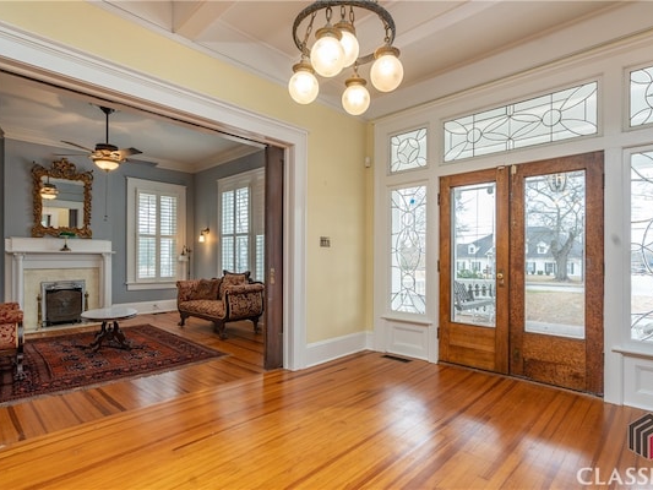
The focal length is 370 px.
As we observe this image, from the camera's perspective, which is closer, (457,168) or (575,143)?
(575,143)

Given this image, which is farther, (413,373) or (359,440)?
(413,373)

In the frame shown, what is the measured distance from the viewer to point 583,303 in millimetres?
3208

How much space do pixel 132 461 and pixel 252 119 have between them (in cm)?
292

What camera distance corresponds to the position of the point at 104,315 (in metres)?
4.79

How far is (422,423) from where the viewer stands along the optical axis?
8.80 ft

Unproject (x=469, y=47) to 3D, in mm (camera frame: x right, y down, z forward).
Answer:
(1369, -1884, 3437)

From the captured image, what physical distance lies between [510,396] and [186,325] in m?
5.23

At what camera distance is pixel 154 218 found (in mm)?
7933

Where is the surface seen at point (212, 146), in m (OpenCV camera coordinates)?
(-2.17, -1.89, 7.05)

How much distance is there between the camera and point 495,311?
3.74 meters

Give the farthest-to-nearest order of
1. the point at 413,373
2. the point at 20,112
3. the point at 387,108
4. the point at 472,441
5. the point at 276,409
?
the point at 20,112 > the point at 387,108 > the point at 413,373 > the point at 276,409 > the point at 472,441

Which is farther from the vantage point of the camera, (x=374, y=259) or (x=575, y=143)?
(x=374, y=259)

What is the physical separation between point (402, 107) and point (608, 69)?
2.01 metres

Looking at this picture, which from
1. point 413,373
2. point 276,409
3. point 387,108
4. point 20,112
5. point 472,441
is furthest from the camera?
point 20,112

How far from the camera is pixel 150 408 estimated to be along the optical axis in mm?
3009

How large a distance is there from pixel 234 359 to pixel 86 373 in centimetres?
150

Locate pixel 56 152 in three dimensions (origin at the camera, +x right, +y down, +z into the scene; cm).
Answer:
(-478, -165, 664)

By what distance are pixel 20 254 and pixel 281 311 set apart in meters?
5.05

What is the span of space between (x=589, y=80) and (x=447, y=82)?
1314 millimetres

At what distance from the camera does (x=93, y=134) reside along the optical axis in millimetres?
6252

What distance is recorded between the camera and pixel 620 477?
201cm

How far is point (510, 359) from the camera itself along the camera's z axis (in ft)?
11.9
